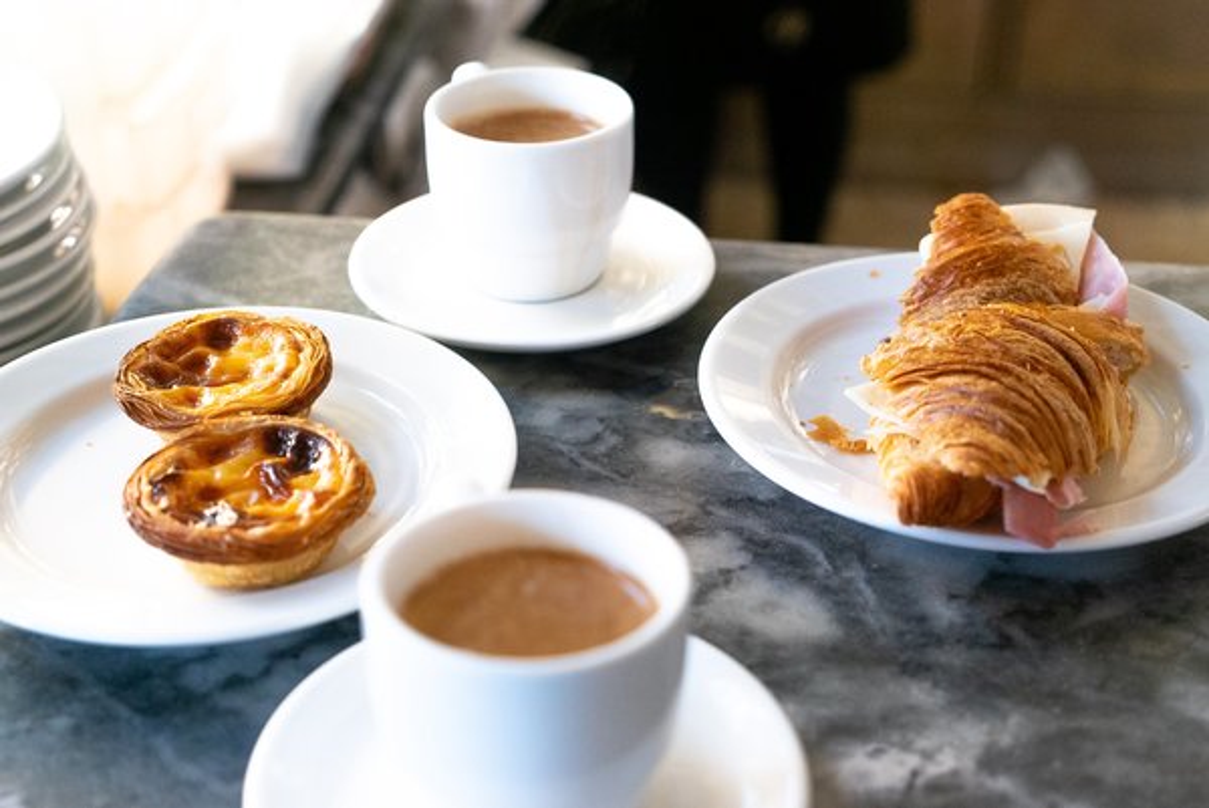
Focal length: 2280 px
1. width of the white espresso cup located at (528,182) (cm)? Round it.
8 centimetres
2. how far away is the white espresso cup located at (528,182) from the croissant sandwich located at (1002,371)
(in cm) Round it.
20 centimetres
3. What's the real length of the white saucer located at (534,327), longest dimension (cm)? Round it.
14 centimetres
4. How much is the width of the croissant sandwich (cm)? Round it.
9 centimetres
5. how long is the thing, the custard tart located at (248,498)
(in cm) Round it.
8 centimetres
